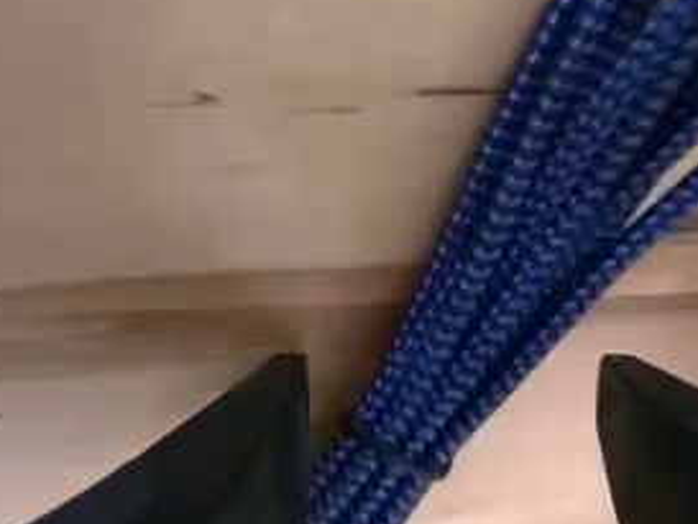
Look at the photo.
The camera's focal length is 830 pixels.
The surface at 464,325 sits 10.7 centimeters from the camera.
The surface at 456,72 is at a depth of 9.6 centimeters.
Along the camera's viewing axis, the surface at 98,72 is 8.4 centimeters out.
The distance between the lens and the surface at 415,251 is 10.9 centimeters.
